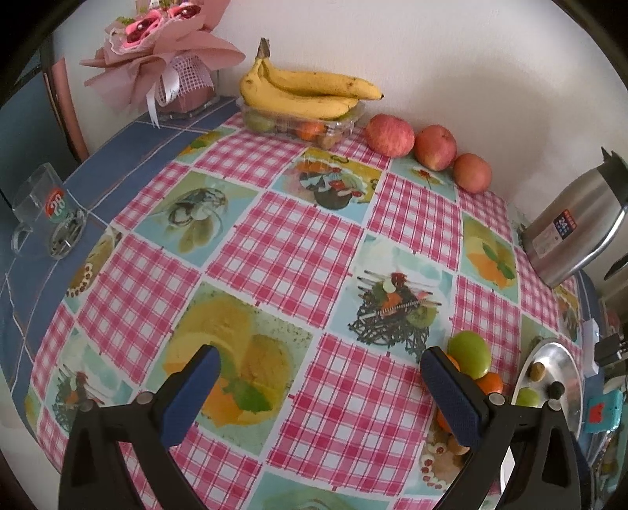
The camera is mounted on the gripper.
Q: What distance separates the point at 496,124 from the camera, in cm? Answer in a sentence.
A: The point at 496,124 is at a depth of 26.9 cm.
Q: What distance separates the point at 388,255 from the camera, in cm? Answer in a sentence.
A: The point at 388,255 is at a depth of 25.1 cm.
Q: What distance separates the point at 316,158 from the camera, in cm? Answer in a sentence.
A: The point at 316,158 is at a depth of 31.3 cm.
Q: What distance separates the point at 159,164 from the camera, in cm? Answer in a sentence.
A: The point at 159,164 is at a depth of 27.8 cm.
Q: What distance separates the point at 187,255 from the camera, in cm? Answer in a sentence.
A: The point at 187,255 is at a depth of 21.8 cm.
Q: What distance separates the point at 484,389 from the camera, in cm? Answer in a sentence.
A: The point at 484,389 is at a depth of 16.8 cm.
